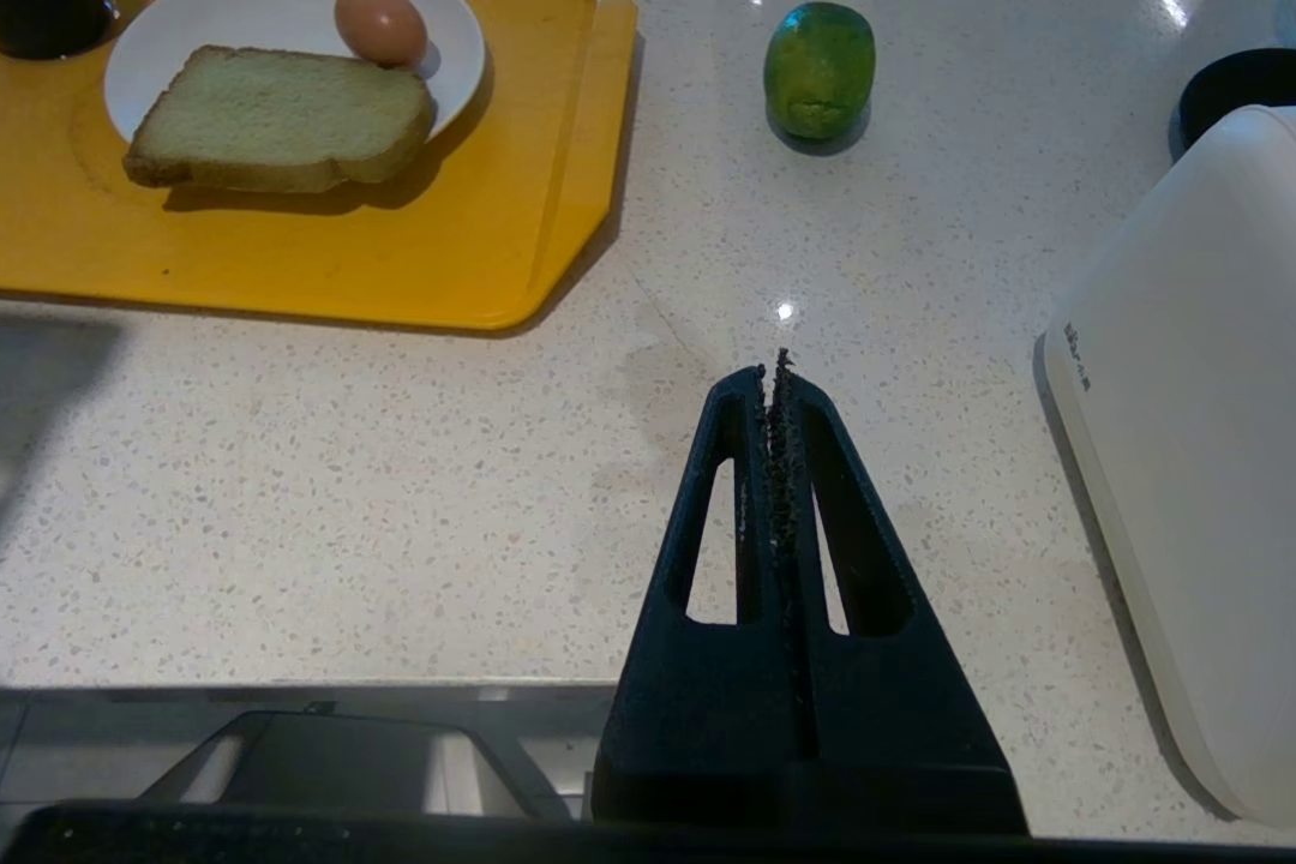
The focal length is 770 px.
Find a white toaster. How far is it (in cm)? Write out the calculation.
Pixel: (1276, 457)
Edges: (1249, 105), (1249, 817)
Apparent span = 817 - 105 = 712 px
Physical span ~ 24.7 cm
Depth = focal length * physical span / apparent span = 770 * 24.7 / 712 = 26.7 cm
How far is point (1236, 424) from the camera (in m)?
0.259
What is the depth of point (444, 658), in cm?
30.8
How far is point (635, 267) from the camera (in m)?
0.406
